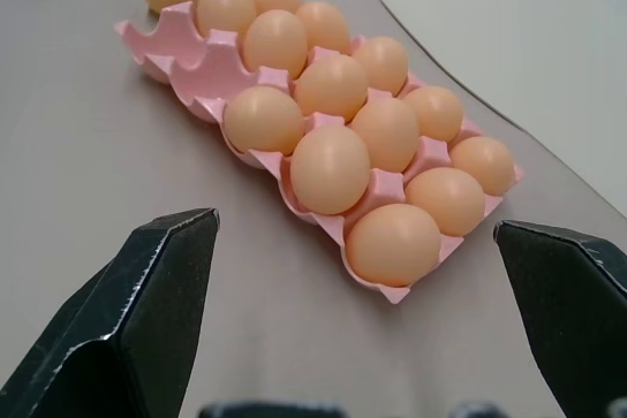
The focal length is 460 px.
Quick check: width of the egg at pixel x=392, y=247? Tell me briefly.
For the egg at pixel x=392, y=247, the width is 4 centimeters.

